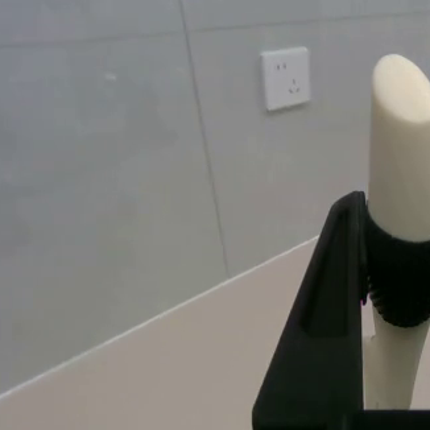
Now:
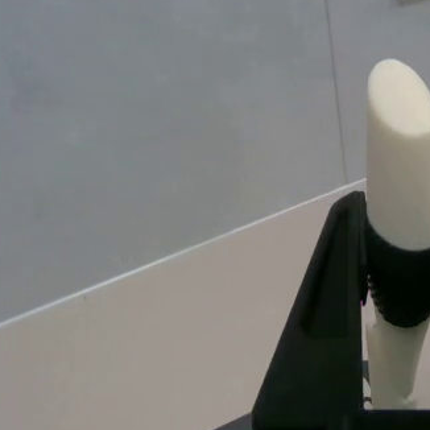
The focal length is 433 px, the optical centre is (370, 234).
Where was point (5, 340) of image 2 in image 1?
out of view
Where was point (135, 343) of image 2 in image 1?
out of view
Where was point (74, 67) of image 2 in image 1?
out of view
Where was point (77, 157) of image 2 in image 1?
out of view
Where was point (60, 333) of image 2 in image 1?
out of view
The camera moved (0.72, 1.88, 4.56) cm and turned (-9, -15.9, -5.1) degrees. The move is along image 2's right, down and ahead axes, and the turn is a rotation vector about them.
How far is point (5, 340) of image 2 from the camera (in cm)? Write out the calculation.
In image 1: out of view, so can't triangulate
Depth ≈ 38.3 cm
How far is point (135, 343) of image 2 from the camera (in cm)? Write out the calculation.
In image 1: out of view, so can't triangulate
Depth ≈ 37.6 cm
